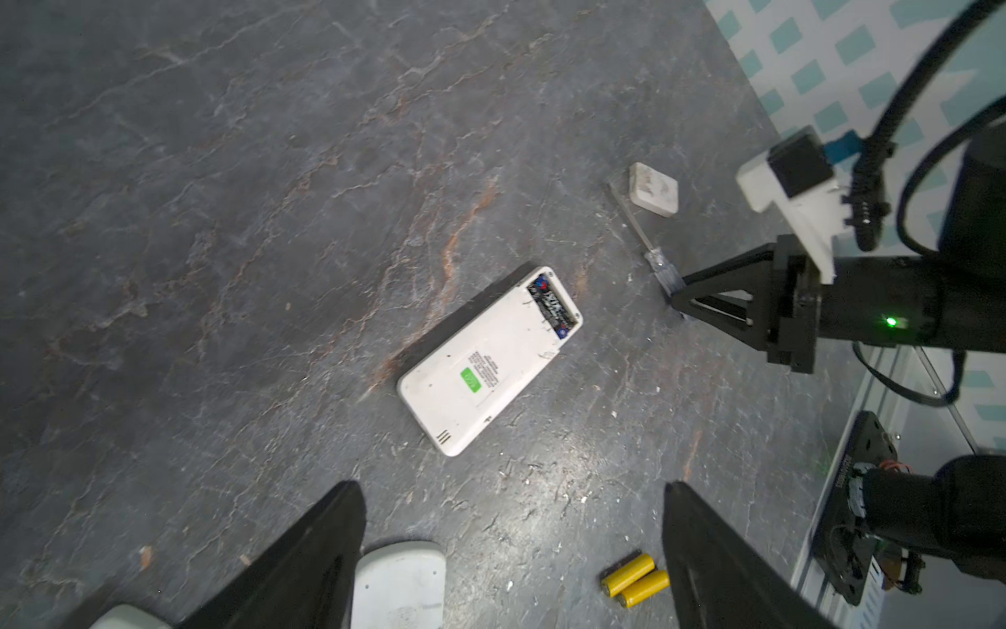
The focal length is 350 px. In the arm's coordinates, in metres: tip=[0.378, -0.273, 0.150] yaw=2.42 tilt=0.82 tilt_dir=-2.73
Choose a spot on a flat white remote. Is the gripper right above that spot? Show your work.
Flat white remote: at (490, 359)
Going straight down, the gripper lands at: (413, 450)
Offset right in the image ≈ 0.044 m
Offset up in the image ≈ 0.052 m
Image right, in the arm's axes = (cos(yaw), sin(yaw)) = (cos(2.42), sin(2.42)) = (-0.751, 0.661)
Image up, in the arm's axes = (-sin(yaw), cos(yaw)) = (-0.661, -0.751)
Move = offset right * image right + offset up * image up = 0.044 * (-0.751, 0.661) + 0.052 * (-0.661, -0.751) = (-0.067, -0.010) m
Target = tip + move = (0.378, -0.273) + (-0.067, -0.010) = (0.311, -0.283) m
Distance to move = sqrt((-0.067)^2 + (-0.010)^2) = 0.068 m
Lined up (within 0.02 m)? 0.068 >= 0.02, so no
